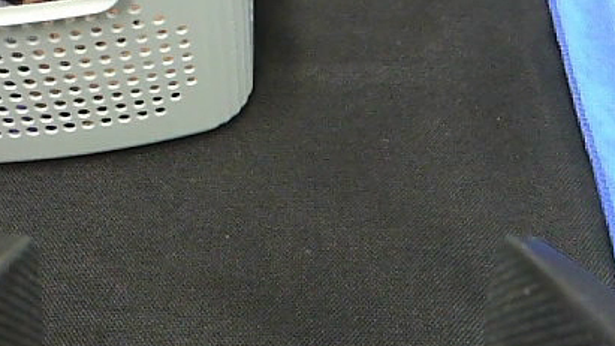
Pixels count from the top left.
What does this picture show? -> It is a view from a gripper camera over a dark cloth-like surface, with part of a grey plastic basket at the upper left and a blue cloth along the right edge.
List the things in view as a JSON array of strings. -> ["grey basket", "blue cloth", "dark woven surface", "gripper fingers"]
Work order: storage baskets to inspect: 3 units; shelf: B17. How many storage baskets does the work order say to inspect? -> The work order says to inspect 3 units.
In this image, how far are the gripper's fingertips from the grey perforated basket at (45, 69)? -> 11.2 in.
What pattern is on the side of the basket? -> Its side has rows of small round holes.
